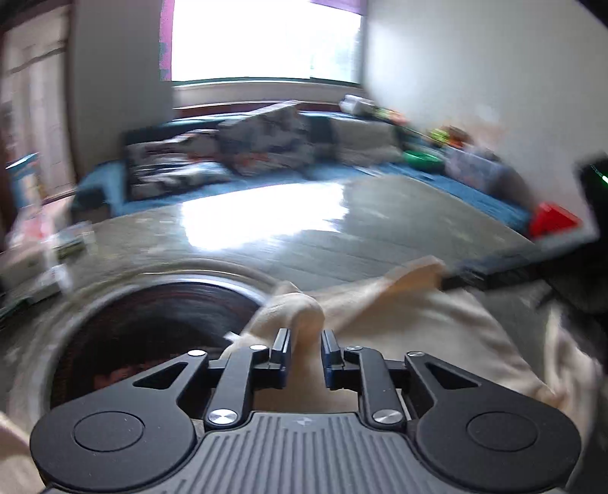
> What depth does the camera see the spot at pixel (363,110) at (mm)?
2146 mm
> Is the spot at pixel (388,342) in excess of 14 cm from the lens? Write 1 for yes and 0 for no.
1
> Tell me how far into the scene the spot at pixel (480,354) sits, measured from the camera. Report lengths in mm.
200 mm
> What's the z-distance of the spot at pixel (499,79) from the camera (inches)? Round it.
55 in
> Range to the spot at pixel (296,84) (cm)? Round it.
238 cm
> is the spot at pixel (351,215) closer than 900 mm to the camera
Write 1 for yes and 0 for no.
1
